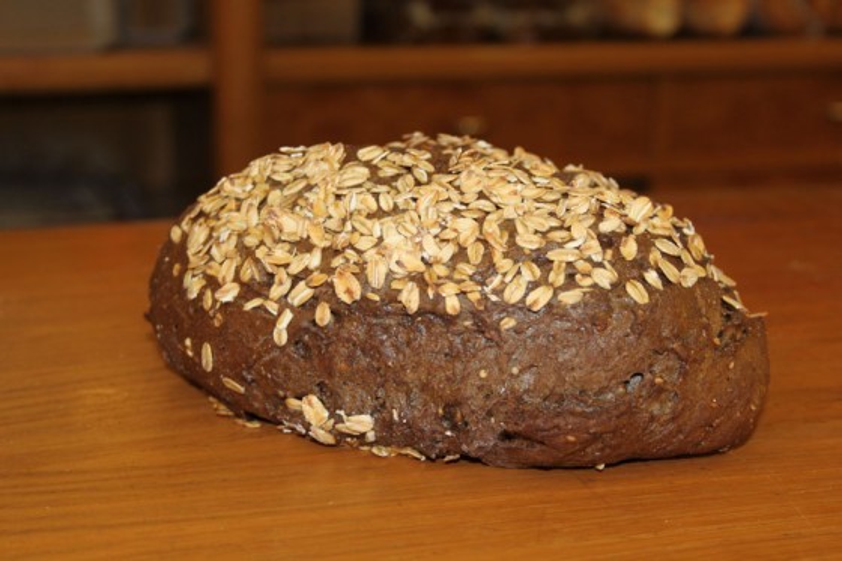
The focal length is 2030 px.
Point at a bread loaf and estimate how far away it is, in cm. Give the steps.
Position in the image: (456, 310)
Edge pixels: (158, 265), (763, 355)
Size in the image = sqrt((763 - 158)^2 + (355 - 265)^2) = 612 px
True size: about 22.0 cm
Depth = focal length * true size / size in the image = 2030 * 22.0 / 612 = 73.0 cm
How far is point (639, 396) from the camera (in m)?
0.72
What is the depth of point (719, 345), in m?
0.73
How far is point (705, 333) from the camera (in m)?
0.73
